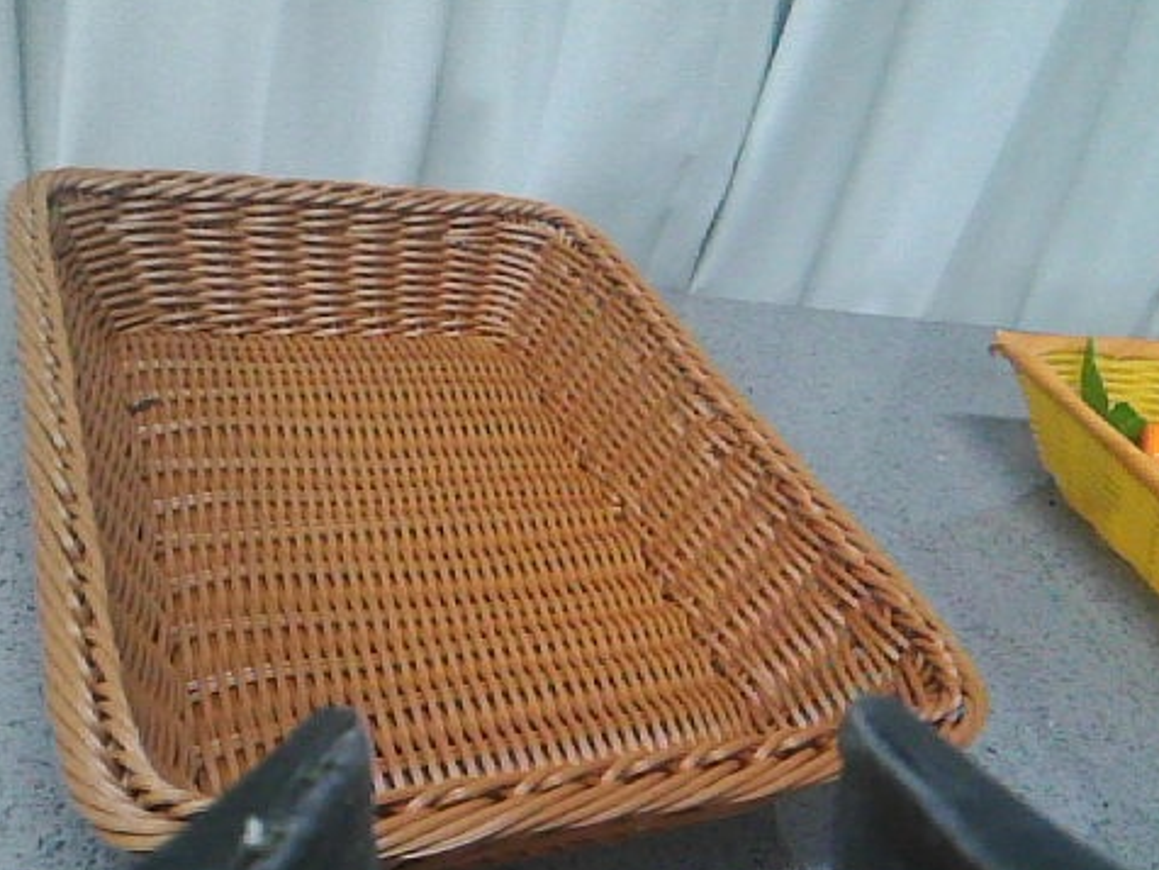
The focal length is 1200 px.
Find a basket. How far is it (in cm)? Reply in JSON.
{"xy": [388, 454], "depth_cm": 45.3}
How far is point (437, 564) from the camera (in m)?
0.407
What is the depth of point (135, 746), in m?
0.245
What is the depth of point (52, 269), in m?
0.392
